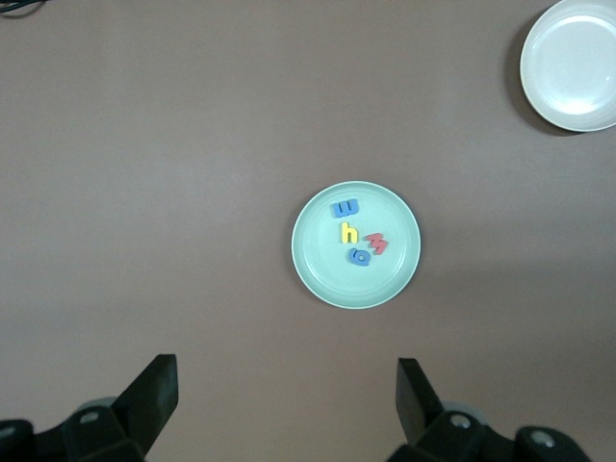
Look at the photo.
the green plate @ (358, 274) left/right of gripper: right
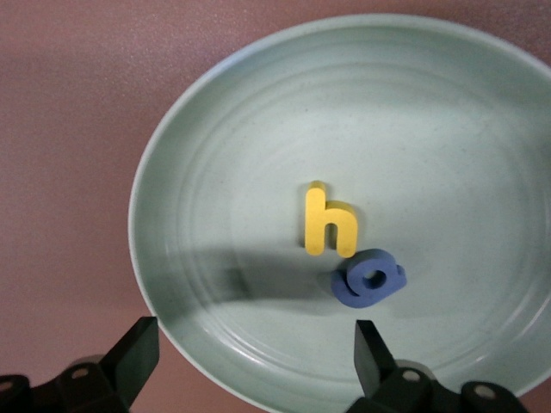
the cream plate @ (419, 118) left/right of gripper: right
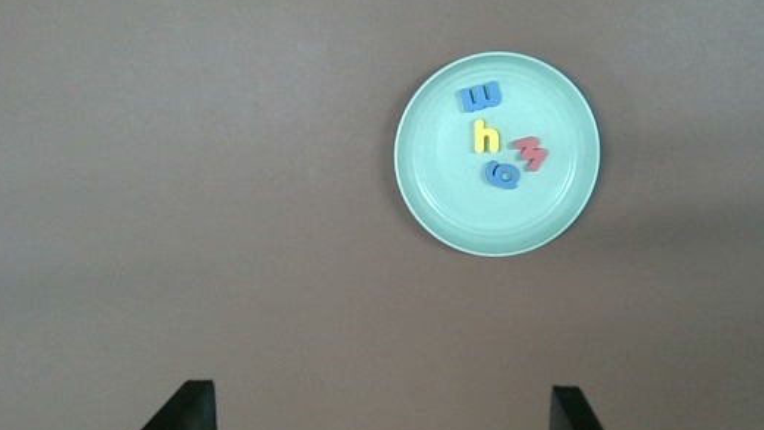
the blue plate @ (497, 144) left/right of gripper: right
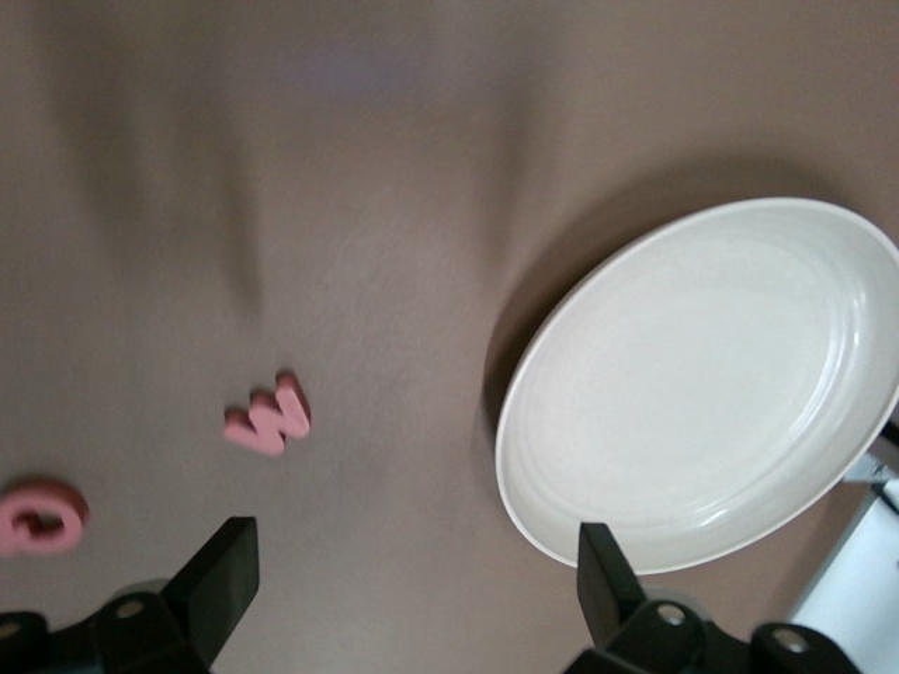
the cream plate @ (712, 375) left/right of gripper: right
